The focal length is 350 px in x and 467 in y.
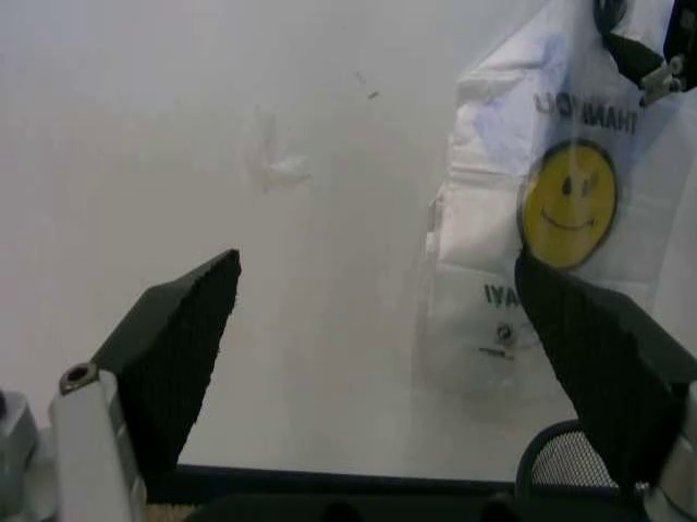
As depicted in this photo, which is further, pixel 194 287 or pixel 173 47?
pixel 173 47

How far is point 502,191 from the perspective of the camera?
15.28 inches

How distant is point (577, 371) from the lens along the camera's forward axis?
0.093 metres

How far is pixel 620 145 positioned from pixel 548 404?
270 mm

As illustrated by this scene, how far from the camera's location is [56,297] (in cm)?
43.4

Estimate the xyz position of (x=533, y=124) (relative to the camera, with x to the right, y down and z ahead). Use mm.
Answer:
(196, -110, 372)

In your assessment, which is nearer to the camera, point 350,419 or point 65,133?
point 65,133

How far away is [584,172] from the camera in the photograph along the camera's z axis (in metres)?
0.398

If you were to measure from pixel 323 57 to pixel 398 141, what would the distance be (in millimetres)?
109

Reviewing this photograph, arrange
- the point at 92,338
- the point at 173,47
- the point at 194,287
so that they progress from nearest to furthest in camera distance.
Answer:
the point at 194,287, the point at 173,47, the point at 92,338

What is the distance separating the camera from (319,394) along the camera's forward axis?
0.479 m

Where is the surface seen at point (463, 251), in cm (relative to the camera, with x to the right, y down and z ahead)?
(13.1, -0.9, 40.2)

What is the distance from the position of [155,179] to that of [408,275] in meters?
0.316

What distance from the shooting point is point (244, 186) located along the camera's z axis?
41.4cm

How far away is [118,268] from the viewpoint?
1.407 feet

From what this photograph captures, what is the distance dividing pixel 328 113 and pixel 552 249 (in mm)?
283

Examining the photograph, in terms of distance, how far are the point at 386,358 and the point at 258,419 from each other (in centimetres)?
18.7

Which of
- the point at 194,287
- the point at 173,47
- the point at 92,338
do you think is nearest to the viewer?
the point at 194,287

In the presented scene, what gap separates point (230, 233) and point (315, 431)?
0.770 ft

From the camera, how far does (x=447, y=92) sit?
1.316 feet

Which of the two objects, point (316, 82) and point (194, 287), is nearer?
point (194, 287)

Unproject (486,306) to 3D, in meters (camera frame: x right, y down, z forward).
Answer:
(0.156, 0.037, 0.397)

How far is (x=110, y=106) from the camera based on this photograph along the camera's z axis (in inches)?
15.24
